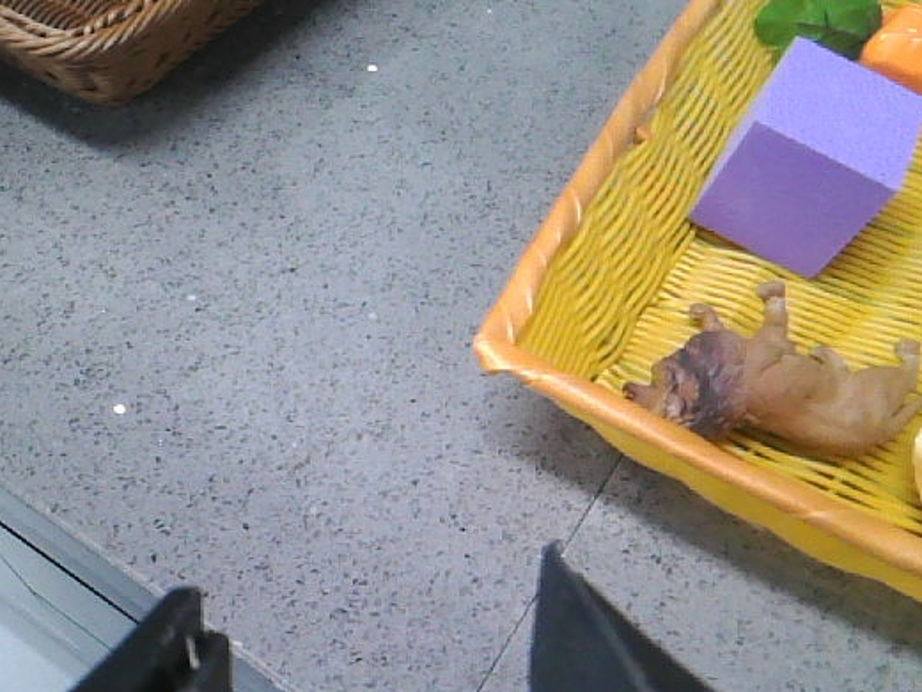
The gap between the jaw tips and the bright yellow woven basket located at x=609, y=275 is about 10.2 in.
The purple block lies to the gripper's right.
